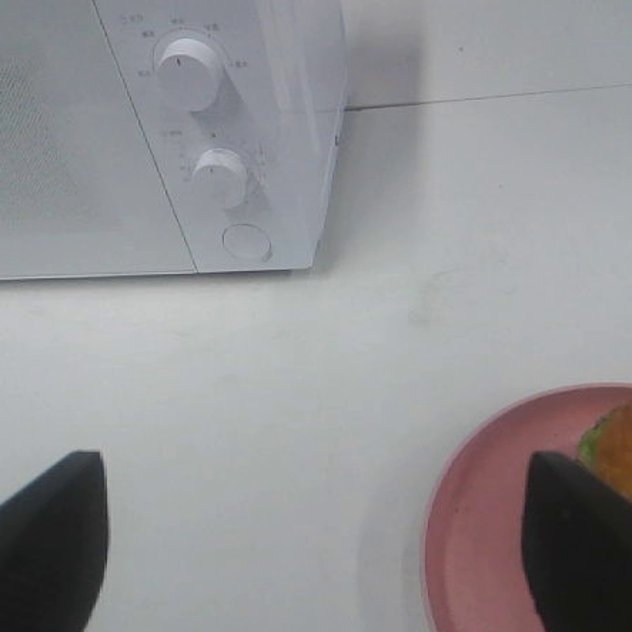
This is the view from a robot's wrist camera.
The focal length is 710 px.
To line the gripper up with the flat pink round plate at pixel x=488, y=555, it needs to move 9 centimetres to the right.
Along the gripper's pointing direction, the flat pink round plate at pixel x=488, y=555 lies ahead of the fingertips by 20 centimetres.
